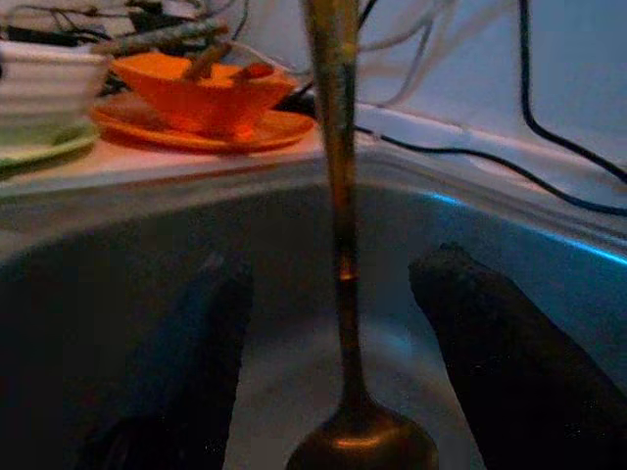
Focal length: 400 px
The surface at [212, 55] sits 26.9 cm from the camera.
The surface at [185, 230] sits 24.6 cm from the camera.
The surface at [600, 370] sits 6.2 cm from the camera.
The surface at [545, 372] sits 6.2 cm from the camera.
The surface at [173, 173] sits 28.1 cm from the camera.
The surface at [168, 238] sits 23.8 cm from the camera.
